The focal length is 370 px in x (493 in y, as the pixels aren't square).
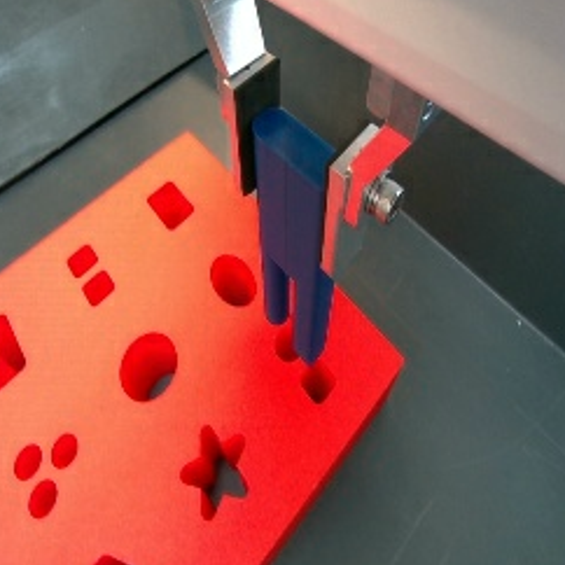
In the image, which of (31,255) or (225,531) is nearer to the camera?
(225,531)

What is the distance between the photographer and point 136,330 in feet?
0.77

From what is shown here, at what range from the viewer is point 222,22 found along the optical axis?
0.12m

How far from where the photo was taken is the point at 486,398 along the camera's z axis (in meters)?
0.27

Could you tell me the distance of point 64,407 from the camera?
0.21 meters

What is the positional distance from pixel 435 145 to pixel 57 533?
316 mm

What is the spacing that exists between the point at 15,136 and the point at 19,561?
31.2 cm

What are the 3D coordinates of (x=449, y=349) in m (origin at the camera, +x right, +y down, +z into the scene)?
(0.129, 0.039, 0.282)

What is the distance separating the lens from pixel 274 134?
0.437 feet

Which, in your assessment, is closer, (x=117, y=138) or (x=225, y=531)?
(x=225, y=531)

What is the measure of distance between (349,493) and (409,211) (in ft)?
0.64

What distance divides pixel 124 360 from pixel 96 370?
0.02 m

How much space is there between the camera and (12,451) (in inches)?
7.94

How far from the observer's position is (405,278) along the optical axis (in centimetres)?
30.9

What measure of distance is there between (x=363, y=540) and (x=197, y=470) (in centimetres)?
10.9

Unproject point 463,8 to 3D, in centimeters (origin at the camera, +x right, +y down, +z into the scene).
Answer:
(3.1, -3.5, 6.2)

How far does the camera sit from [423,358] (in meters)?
0.28

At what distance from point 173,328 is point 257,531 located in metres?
0.11

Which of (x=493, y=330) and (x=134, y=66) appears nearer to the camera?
(x=493, y=330)

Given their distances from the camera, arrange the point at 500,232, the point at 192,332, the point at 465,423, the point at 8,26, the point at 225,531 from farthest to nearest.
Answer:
the point at 8,26 → the point at 500,232 → the point at 465,423 → the point at 192,332 → the point at 225,531

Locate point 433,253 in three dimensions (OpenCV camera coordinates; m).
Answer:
(0.131, -0.019, 0.320)

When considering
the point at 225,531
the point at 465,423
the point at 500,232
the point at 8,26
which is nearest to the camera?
the point at 225,531

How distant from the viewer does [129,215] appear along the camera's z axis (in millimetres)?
275
